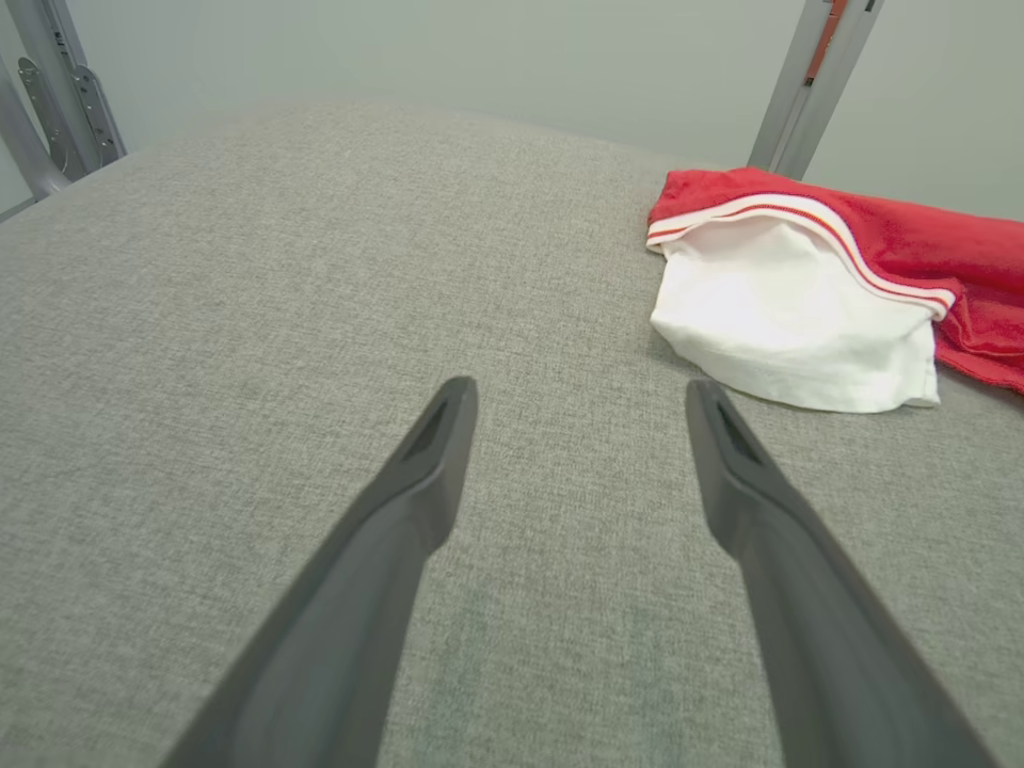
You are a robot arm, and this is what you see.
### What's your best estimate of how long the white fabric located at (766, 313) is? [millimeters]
117 millimeters

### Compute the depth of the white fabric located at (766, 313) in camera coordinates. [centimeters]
21.1 centimeters

